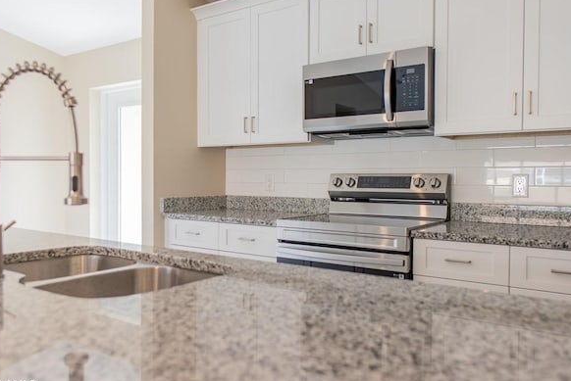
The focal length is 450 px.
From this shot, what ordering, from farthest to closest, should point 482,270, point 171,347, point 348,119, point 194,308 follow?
point 348,119
point 482,270
point 194,308
point 171,347

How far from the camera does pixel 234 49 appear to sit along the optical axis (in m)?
3.14

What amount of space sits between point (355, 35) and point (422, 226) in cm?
118

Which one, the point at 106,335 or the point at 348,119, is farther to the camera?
the point at 348,119

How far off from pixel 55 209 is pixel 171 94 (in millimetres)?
2429

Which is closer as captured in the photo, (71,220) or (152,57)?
(152,57)

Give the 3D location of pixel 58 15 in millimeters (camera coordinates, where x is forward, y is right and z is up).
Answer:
(3900, -1964, 1519)

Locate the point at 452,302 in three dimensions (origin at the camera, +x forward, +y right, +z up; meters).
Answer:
(0.82, 0.30, -0.20)

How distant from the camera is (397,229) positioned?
82.9 inches

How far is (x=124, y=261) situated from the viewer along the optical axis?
4.58 ft

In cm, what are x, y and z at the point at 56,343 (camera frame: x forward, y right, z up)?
(61, -31, -21)

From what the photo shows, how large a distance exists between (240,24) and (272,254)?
1.60 meters

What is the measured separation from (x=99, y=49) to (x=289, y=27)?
2.43 m

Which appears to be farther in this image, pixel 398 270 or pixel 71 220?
pixel 71 220

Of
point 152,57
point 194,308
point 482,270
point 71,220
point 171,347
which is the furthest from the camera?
point 71,220

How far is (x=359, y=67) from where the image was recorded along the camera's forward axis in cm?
253

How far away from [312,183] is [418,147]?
2.53 feet

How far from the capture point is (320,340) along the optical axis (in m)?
0.62

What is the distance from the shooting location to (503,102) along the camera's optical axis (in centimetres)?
220

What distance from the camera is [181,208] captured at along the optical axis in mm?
3216

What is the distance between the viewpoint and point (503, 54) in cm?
220

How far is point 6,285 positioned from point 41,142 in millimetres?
4243

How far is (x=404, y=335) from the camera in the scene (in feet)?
2.09
